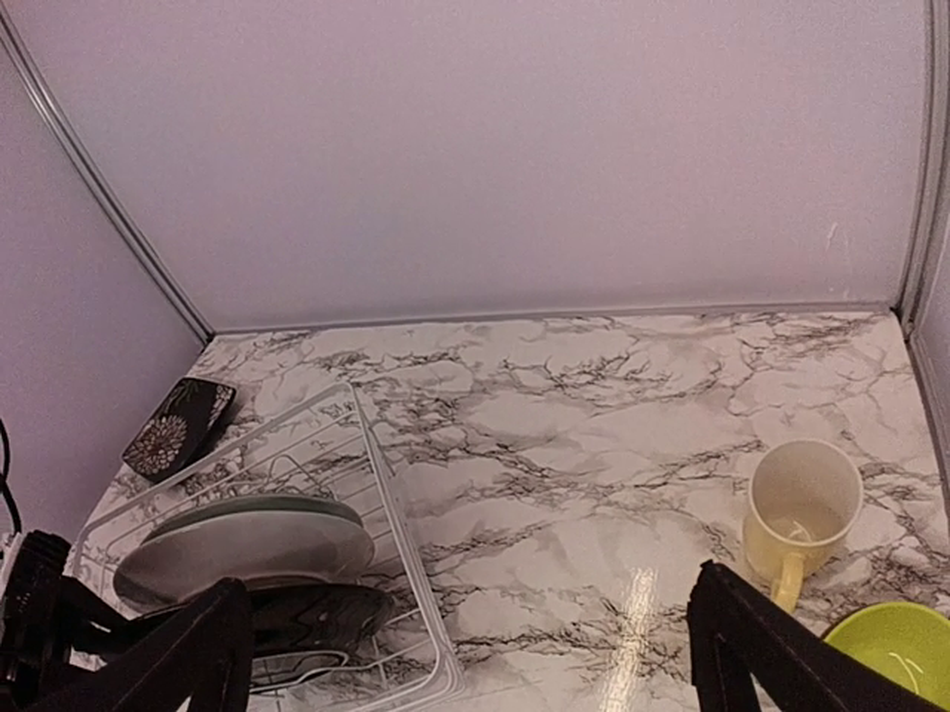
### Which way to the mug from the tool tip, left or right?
right

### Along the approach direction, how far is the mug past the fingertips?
17 centimeters

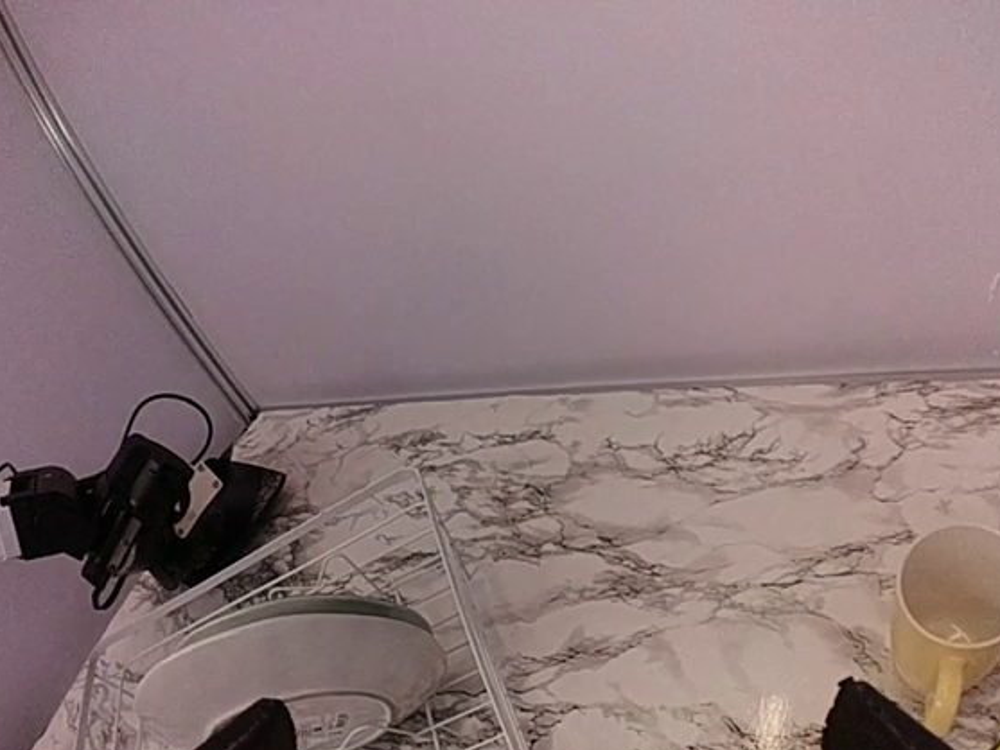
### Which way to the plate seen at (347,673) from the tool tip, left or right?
left

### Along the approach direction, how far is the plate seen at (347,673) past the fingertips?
17 centimeters

